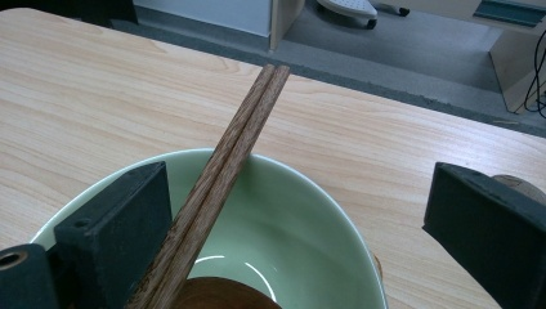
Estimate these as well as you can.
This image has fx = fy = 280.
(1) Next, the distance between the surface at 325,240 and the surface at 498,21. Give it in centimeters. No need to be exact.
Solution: It comes to 135 cm.
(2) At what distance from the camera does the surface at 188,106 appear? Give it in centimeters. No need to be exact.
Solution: The camera is 24 cm from the surface at 188,106.
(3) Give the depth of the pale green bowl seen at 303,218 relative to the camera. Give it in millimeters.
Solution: About 124 mm from the camera.
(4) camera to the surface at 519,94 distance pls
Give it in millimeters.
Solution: Somewhere near 1206 mm.
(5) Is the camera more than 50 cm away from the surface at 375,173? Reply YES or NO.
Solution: NO.
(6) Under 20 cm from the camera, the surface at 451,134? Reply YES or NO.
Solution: NO.
